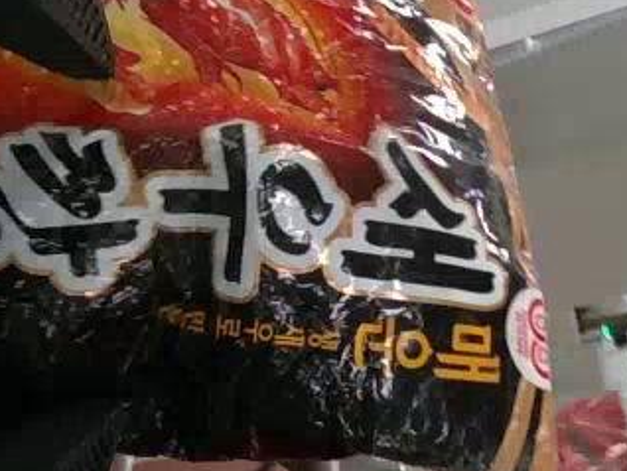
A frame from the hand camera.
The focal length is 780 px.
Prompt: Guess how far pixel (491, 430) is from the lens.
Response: approximately 14.7 centimetres

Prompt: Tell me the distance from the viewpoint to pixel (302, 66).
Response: approximately 16.2 centimetres

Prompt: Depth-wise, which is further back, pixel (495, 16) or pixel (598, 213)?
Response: pixel (598, 213)

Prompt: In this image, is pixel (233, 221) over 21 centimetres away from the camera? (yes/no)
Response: no

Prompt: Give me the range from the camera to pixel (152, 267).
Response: approximately 14.9 centimetres

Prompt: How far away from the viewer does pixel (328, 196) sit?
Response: approximately 15.3 centimetres

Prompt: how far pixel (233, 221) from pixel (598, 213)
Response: approximately 157.4 centimetres

